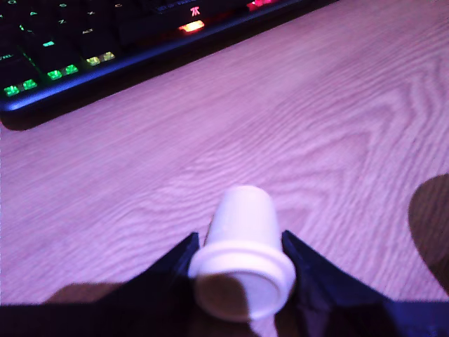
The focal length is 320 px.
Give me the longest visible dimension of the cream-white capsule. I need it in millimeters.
45 mm
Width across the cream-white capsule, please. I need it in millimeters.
32 mm
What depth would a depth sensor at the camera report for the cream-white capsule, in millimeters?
94 mm
